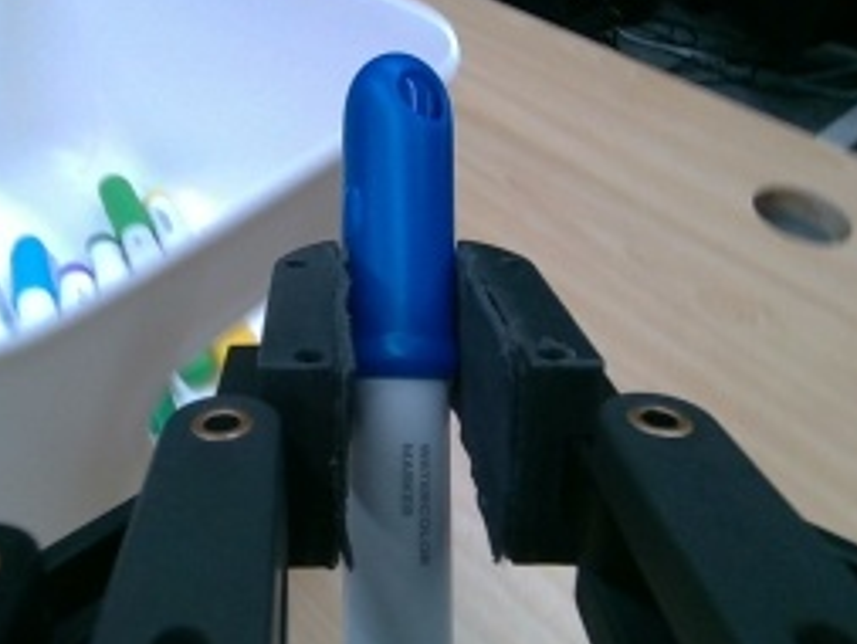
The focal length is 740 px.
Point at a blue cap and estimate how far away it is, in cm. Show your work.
Location: (394, 106)
Edge pixels: (343, 218), (451, 216)
Apparent size = √((451 - 343)² + (218 - 216)²) = 108 px
Physical size ≈ 1.6 cm
Distance from the camera = focal length · physical size / apparent size = 740 · 1.6 / 108 = 11.0 cm
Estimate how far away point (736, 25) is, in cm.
207.8
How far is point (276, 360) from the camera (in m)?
0.076
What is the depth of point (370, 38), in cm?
24.2
